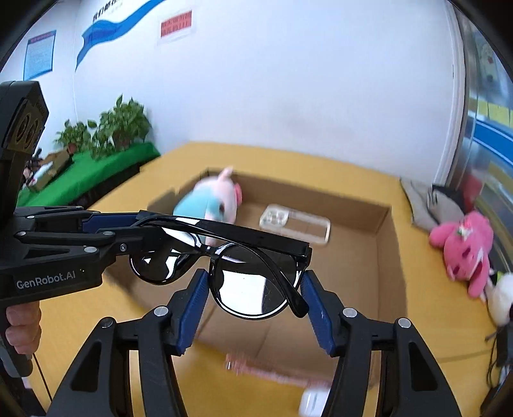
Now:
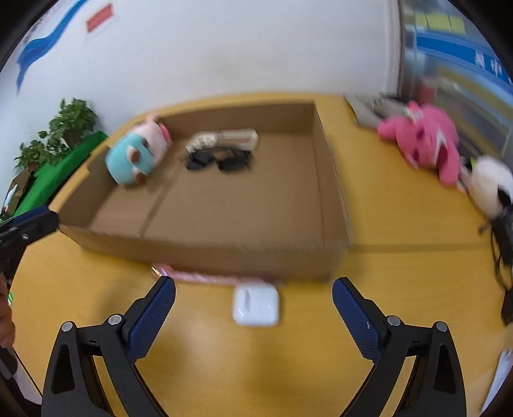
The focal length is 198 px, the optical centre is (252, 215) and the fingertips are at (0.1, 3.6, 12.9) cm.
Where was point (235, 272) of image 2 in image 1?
[306, 376]
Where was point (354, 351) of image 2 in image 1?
out of view
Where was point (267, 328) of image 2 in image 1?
out of view
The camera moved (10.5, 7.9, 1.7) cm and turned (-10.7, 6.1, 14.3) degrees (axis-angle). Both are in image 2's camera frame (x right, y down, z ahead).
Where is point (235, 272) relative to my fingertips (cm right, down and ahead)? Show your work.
Match in image 1: (306, 376)
Lens distortion: too large to triangulate
Estimated depth ≈ 18.9 cm
Right of the camera ≈ -1.7 cm
Down from the camera ≈ 5.7 cm
Offset = (right, down, depth) - fingertips = (-1.7, 5.7, 18.9) - (0.1, 3.6, 12.9) = (-1.8, 2.1, 6.0) cm
Between the fingers? no
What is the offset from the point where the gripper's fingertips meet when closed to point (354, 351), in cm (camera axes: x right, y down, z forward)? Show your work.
Match in image 1: out of view, so can't triangulate
Estimated depth ≈ 13.5 cm
Right of the camera ≈ 9.7 cm
Down from the camera ≈ 12.9 cm
Offset = (right, down, depth) - fingertips = (9.7, 12.9, 13.5) - (0.1, 3.6, 12.9) = (9.6, 9.3, 0.6) cm
Between the fingers? no
